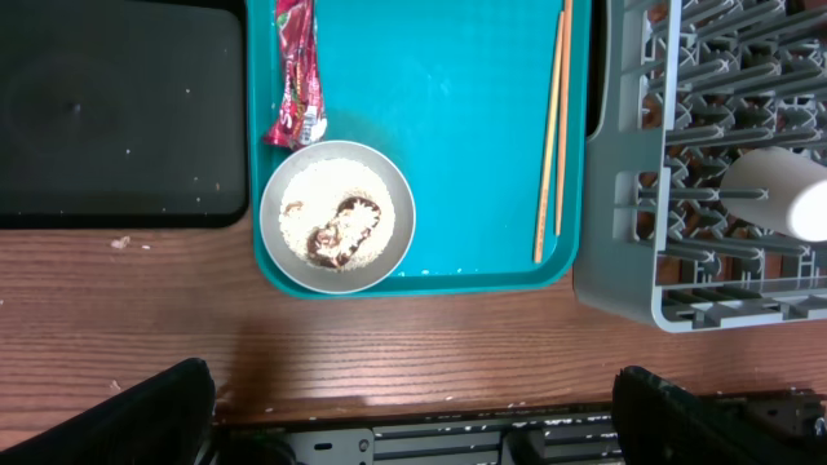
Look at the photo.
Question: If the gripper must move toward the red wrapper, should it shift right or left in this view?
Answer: left

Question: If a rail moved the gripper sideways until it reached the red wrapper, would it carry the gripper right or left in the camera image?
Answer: left

